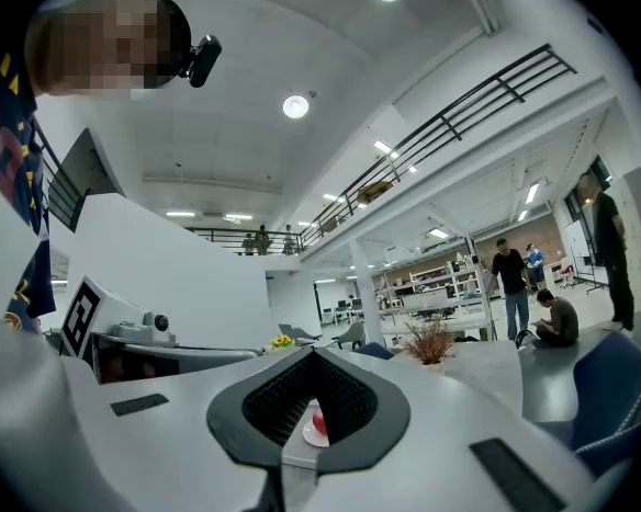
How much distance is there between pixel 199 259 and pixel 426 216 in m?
4.614

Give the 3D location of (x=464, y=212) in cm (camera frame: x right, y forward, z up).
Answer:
(344.8, 324.7, 109.8)

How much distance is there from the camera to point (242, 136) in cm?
394.2

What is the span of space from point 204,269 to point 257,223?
5.710 m

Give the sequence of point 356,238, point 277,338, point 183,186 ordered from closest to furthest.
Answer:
point 277,338 → point 356,238 → point 183,186

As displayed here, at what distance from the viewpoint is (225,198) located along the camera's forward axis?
232.57 inches

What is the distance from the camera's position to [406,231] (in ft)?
13.624

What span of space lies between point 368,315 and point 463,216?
137.23 inches

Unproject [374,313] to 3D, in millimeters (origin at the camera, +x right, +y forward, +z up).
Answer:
(1046, 2993, -1081)

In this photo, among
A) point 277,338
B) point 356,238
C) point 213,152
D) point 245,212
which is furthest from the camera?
point 245,212

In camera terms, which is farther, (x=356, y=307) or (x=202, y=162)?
(x=356, y=307)

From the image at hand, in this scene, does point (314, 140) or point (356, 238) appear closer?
point (356, 238)

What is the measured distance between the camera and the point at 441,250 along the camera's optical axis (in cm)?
218.8

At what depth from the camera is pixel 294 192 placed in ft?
18.933

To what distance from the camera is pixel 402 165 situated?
270.7 centimetres

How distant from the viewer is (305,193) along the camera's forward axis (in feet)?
17.549

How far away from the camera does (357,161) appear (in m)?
5.184

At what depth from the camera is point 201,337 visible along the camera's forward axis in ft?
6.216

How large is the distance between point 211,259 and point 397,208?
328.6 cm

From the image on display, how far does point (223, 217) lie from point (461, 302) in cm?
815.1

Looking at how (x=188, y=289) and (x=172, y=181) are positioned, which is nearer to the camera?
(x=188, y=289)

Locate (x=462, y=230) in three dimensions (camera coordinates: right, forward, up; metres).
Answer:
(4.411, 4.293, 0.845)

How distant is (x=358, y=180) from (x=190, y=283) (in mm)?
3782
